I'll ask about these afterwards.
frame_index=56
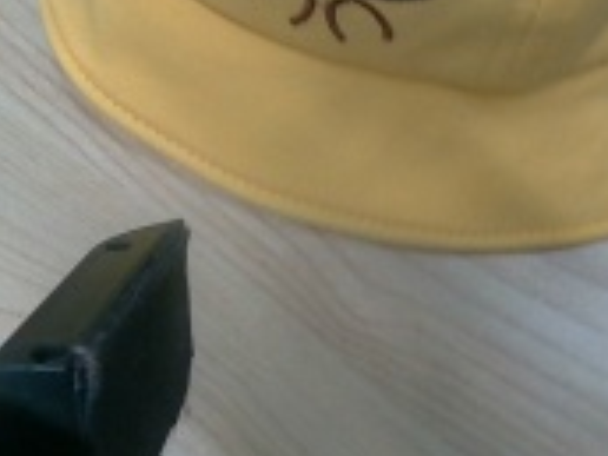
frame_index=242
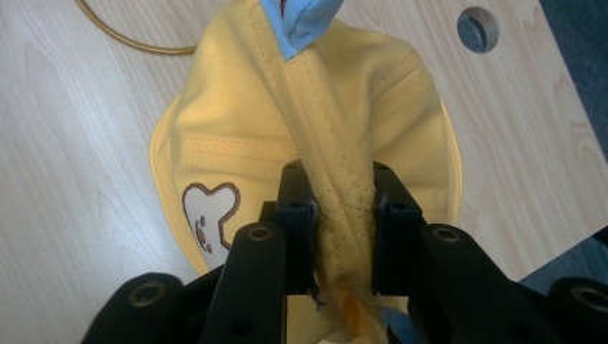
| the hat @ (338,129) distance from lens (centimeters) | 8.7 |
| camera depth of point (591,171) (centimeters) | 34.1 |
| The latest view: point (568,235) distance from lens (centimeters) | 33.1 |
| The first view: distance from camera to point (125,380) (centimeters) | 7.9 |
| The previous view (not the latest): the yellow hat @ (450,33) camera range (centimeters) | 14.7 |
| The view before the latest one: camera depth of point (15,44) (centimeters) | 20.0 |
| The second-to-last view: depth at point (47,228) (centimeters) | 18.7 |
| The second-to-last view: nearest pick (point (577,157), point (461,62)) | point (461,62) |
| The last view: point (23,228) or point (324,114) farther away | point (23,228) |
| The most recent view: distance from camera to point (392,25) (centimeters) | 30.3 |
